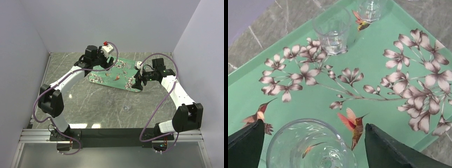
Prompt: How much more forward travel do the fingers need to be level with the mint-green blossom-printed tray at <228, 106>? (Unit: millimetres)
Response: 169 mm.

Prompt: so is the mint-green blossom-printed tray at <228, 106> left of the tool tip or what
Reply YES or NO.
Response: YES.

